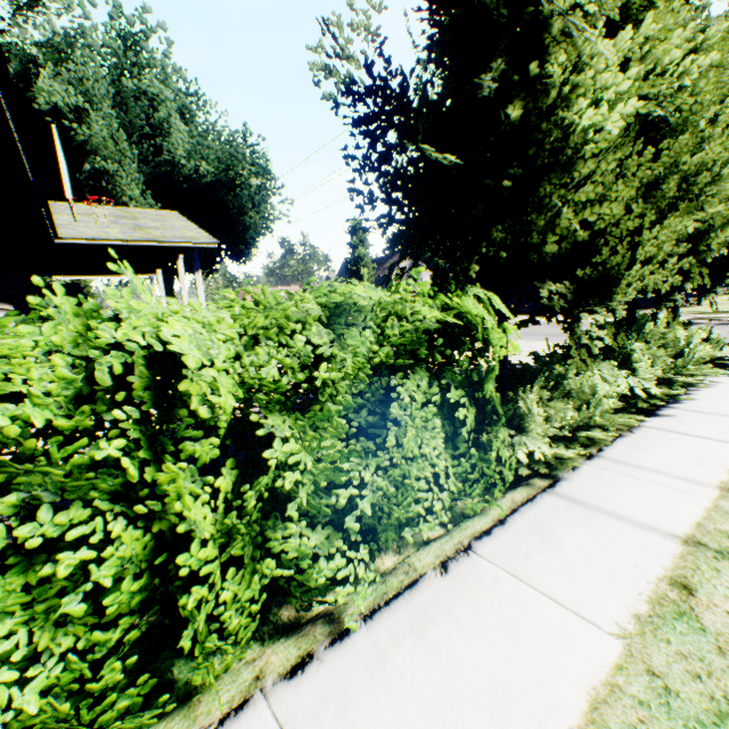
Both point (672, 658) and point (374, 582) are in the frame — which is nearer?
point (672, 658)

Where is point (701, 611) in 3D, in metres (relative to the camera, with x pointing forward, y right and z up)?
(2.33, 2.15, -1.57)

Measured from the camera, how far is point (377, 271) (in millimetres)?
73688

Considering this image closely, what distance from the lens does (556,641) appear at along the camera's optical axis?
220 cm

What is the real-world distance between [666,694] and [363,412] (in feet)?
7.19

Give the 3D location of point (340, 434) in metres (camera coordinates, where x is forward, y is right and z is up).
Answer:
(2.19, -0.15, -0.42)

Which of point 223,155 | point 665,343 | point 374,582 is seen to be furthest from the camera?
point 223,155

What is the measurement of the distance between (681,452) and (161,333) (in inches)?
225

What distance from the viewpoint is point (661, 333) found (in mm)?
7219

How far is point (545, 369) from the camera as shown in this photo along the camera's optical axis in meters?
4.84

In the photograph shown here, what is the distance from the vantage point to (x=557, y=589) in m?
2.58

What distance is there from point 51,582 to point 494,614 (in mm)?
2510

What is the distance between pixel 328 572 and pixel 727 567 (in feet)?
9.50

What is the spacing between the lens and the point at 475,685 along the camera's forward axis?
1992mm

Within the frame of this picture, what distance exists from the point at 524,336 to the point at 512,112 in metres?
15.4

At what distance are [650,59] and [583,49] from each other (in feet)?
7.01

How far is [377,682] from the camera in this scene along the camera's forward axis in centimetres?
204

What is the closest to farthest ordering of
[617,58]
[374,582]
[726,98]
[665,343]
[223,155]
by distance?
[374,582]
[617,58]
[726,98]
[665,343]
[223,155]

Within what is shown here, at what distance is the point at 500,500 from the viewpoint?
372cm

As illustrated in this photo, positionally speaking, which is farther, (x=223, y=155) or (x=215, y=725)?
(x=223, y=155)

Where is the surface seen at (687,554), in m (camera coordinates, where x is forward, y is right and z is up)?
(2.82, 2.50, -1.47)

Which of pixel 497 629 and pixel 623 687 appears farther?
pixel 497 629

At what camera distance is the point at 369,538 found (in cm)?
268
